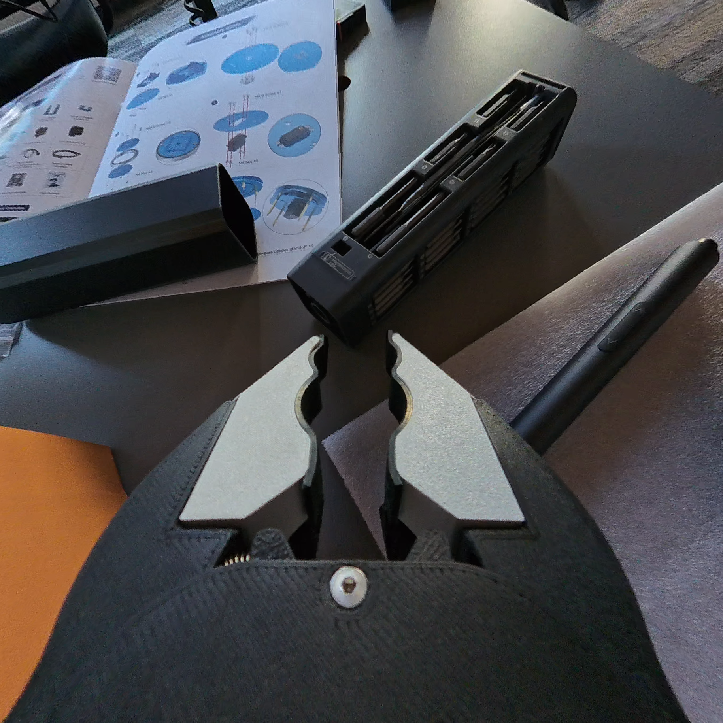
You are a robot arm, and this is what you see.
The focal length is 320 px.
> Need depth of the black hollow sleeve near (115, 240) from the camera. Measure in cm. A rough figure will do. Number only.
17
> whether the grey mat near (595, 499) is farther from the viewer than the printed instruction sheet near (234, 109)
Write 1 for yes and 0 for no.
0
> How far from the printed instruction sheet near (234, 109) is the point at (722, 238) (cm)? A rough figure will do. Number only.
32
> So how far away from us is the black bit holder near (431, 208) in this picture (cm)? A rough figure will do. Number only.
15
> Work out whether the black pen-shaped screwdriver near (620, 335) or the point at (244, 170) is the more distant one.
point at (244, 170)
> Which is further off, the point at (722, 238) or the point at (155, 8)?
point at (155, 8)
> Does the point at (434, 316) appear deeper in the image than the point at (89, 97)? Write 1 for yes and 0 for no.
0
